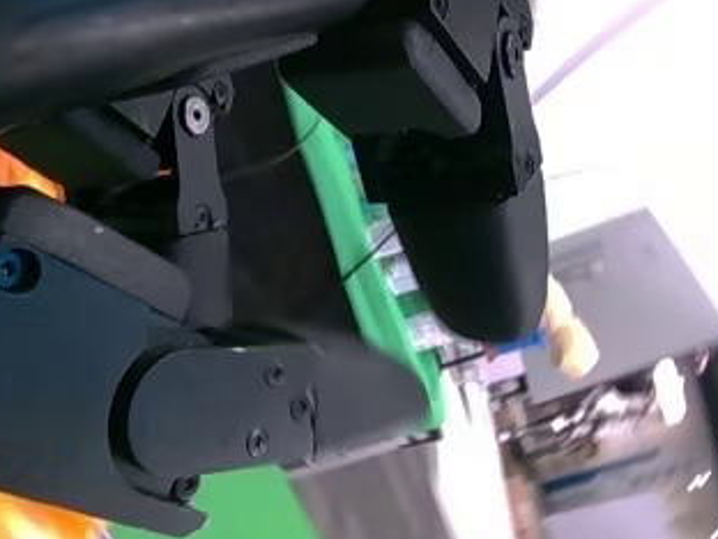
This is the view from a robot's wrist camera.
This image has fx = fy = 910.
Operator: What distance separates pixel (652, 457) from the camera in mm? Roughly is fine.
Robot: Around 5741 millimetres
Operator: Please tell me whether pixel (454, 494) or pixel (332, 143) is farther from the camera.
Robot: Pixel (454, 494)
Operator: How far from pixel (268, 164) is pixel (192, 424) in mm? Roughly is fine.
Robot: Around 977 millimetres
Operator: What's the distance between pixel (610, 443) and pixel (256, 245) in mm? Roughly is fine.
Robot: Around 5097 millimetres
